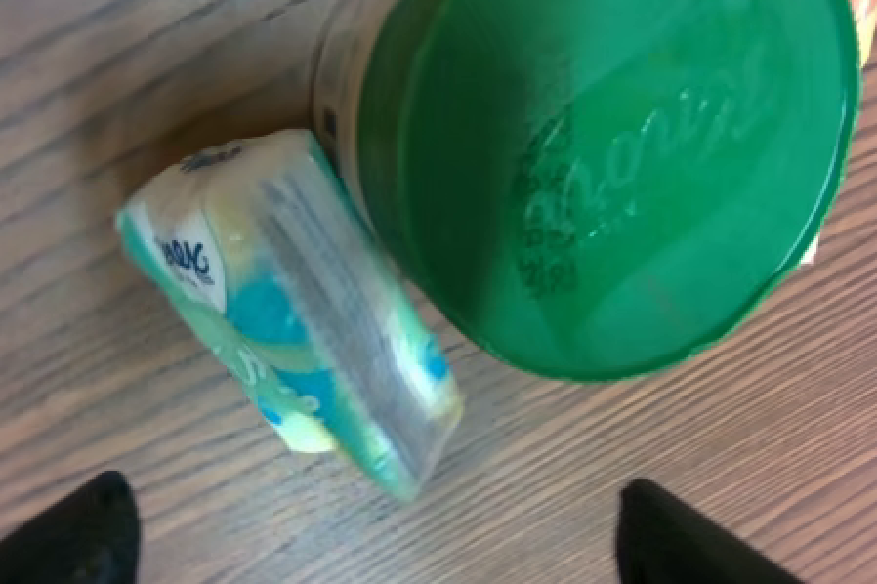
1. Compared with the pale green packet at <245, 233>, does the green-lidded jar at <586, 81> have more room between it and the photo's top edge?
no
2. Looking from the camera, should the label 'the green-lidded jar at <586, 81> is on the left of the pale green packet at <245, 233>' be rejected?
yes
3. Does moving the pale green packet at <245, 233> a short way to the left in the image take it farther from the green-lidded jar at <586, 81>?
yes
